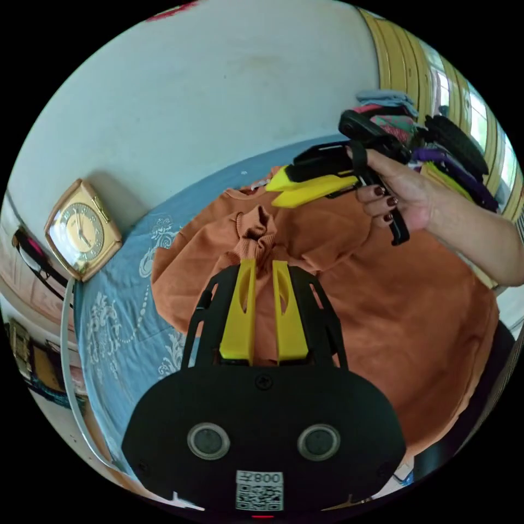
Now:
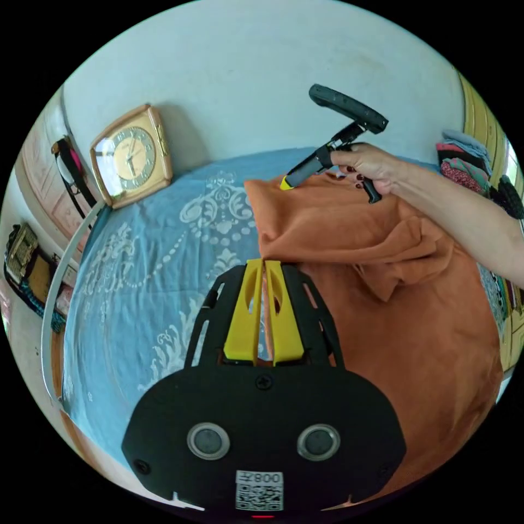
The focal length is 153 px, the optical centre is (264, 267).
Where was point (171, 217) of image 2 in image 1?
[133, 275]
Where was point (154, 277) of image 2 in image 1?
[139, 328]
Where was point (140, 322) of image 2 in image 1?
[143, 365]
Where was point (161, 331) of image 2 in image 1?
[159, 364]
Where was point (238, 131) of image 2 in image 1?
[161, 177]
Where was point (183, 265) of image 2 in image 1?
[156, 311]
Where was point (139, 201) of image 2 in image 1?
[102, 268]
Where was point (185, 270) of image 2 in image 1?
[158, 315]
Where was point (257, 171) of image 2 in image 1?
[186, 210]
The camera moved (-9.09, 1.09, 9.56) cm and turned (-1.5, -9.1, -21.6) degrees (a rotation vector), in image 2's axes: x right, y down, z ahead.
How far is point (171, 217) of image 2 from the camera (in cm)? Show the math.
Match in image 1: (133, 275)
Lens distortion: too large to triangulate
Depth: about 41.7 cm
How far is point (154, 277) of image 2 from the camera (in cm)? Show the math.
Match in image 1: (139, 328)
Lens distortion: too large to triangulate
Depth: about 30.5 cm
